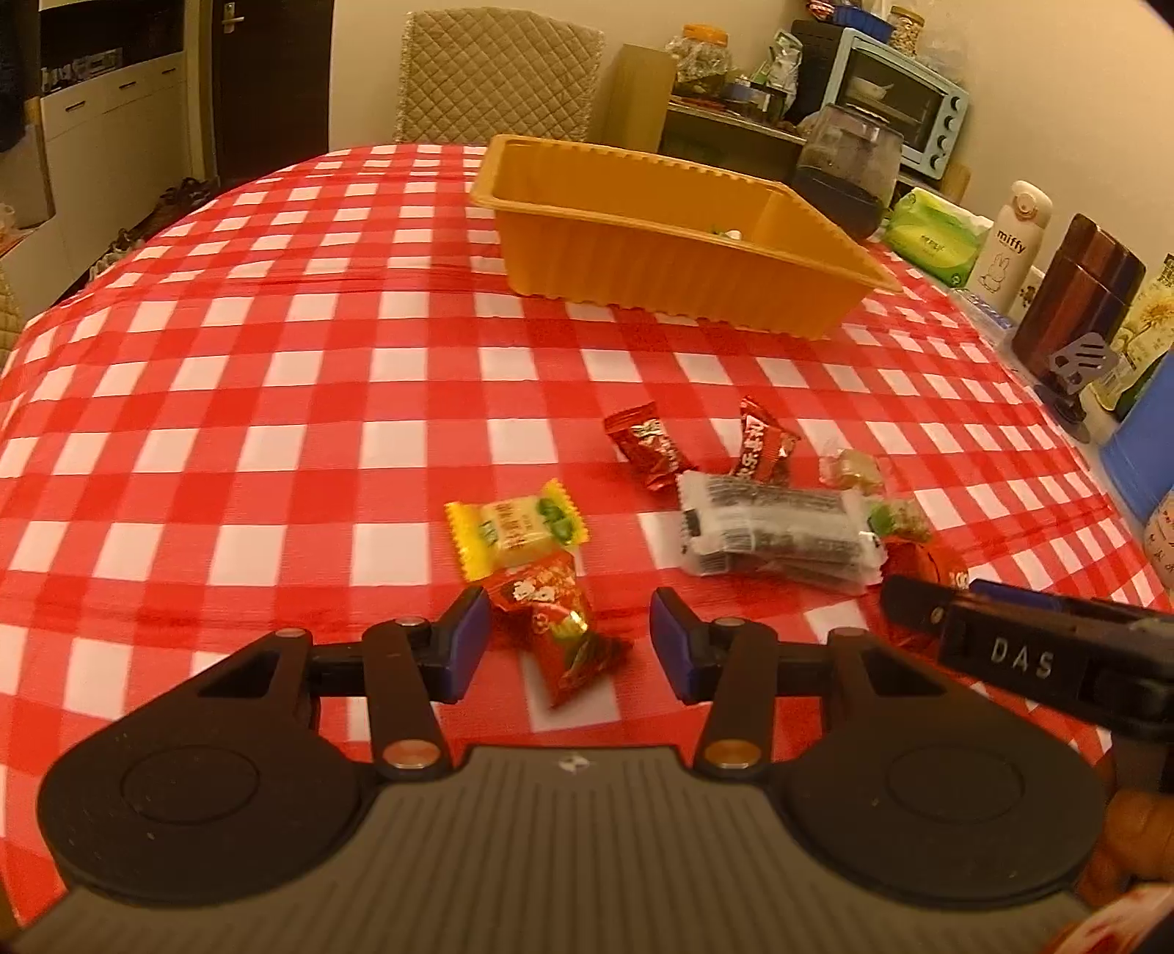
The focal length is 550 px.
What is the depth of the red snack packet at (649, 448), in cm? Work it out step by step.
True size ≈ 3.6 cm
Edge pixels: (626, 410), (671, 484)
Apparent size = sqrt((671 - 626)^2 + (484 - 410)^2) = 87 px
Distance from the camera = focal length * true size / apparent size = 550 * 3.6 / 87 = 22.8 cm
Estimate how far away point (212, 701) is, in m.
0.061
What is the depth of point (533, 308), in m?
0.317
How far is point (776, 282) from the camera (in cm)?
30.5
